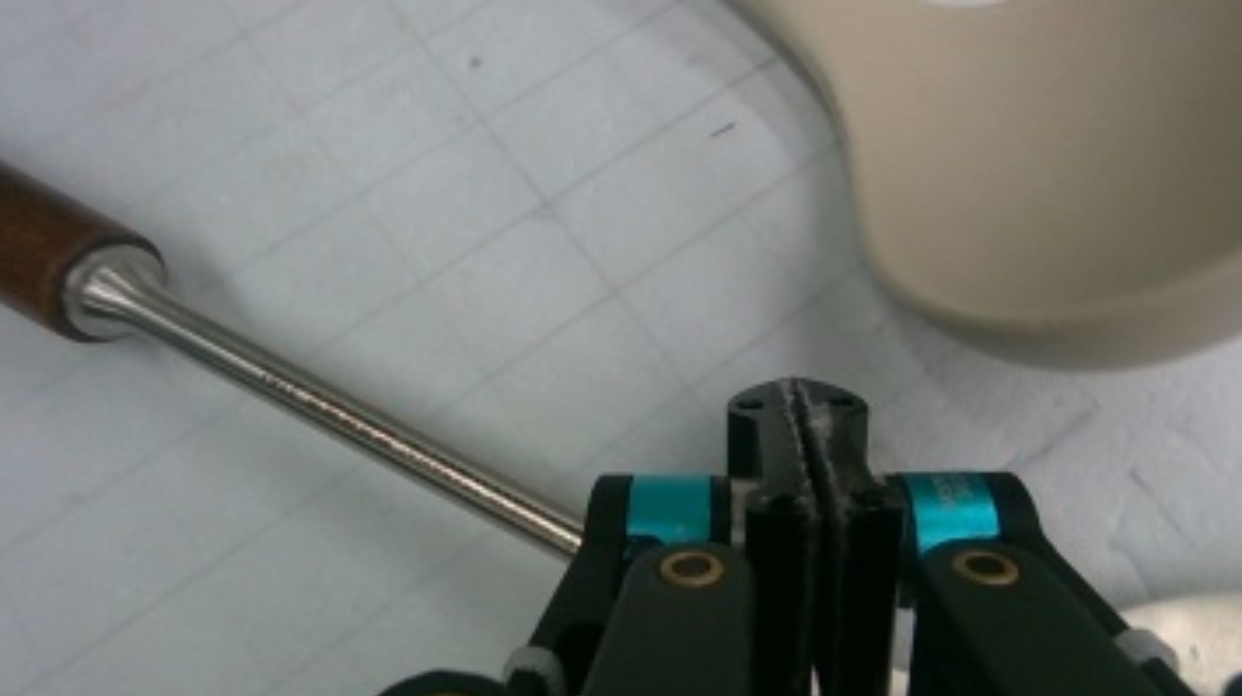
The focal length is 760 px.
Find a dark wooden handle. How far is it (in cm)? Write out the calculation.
Position in the image: (33, 232)
Edge pixels: (8, 303), (64, 198)
Span in pixels = √((64 - 8)² + (303 - 198)²) = 119 px
Physical span ≈ 1.7 cm
Depth = focal length · physical span / span in pixels = 760 · 1.7 / 119 = 10.9 cm
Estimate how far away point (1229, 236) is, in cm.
6.5
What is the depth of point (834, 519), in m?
0.07
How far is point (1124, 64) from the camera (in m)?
0.10
